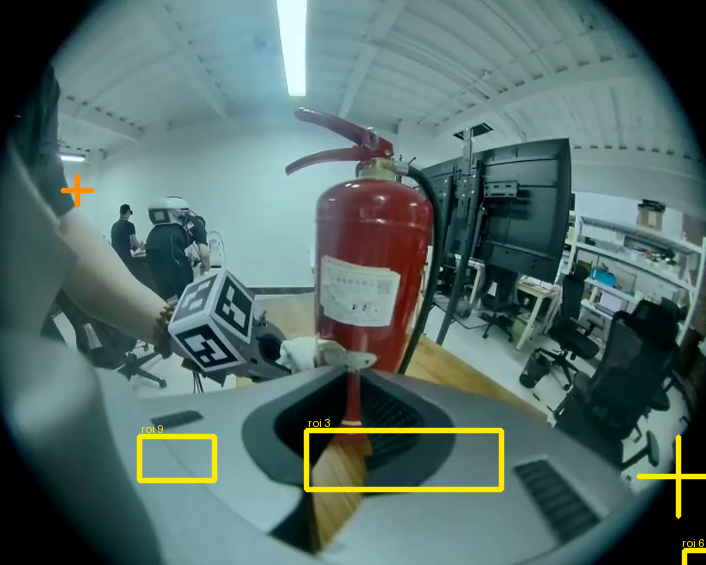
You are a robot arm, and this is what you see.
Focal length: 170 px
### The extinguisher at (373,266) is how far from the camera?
I'd estimate 0.134 m.

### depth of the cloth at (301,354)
0.228 m from the camera.

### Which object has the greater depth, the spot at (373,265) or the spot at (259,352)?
The spot at (259,352), by depth.

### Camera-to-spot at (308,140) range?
I'd say 1.838 m.

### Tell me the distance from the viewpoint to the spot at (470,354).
Close to 1.408 m.

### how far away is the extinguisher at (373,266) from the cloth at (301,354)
Approximately 0.177 m.

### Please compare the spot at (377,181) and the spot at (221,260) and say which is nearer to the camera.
the spot at (377,181)

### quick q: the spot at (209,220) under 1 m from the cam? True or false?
False

